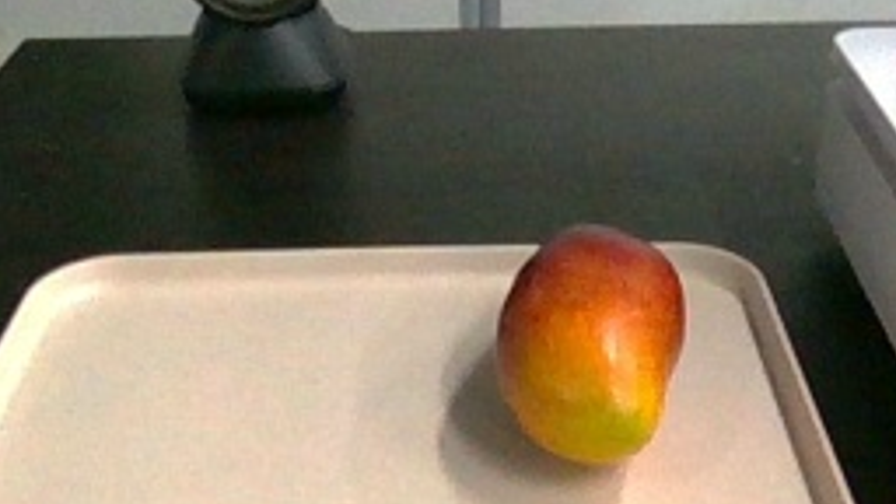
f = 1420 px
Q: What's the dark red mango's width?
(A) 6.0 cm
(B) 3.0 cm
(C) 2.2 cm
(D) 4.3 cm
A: (A)
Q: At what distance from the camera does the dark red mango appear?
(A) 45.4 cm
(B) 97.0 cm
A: (A)
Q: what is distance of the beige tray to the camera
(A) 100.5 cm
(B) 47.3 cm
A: (B)
